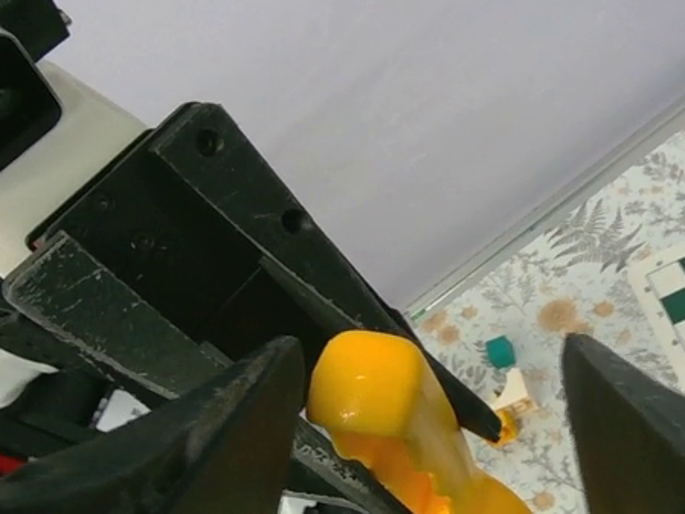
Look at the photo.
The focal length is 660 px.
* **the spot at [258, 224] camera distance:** 19 cm.
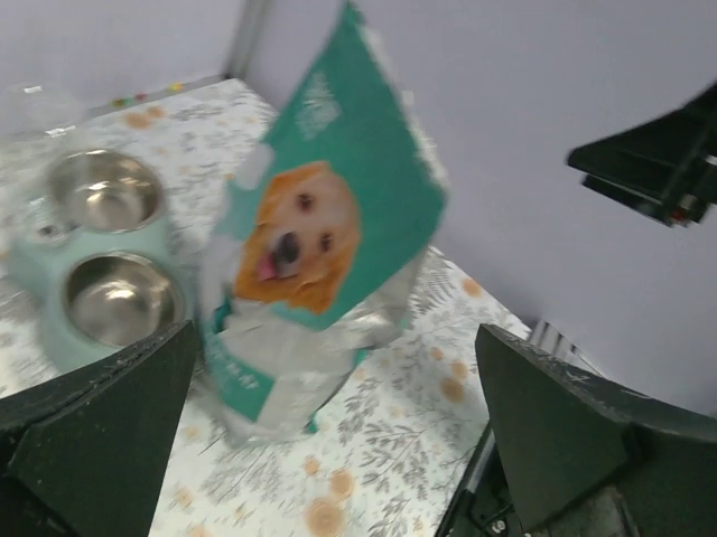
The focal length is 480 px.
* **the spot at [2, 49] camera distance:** 54 cm.
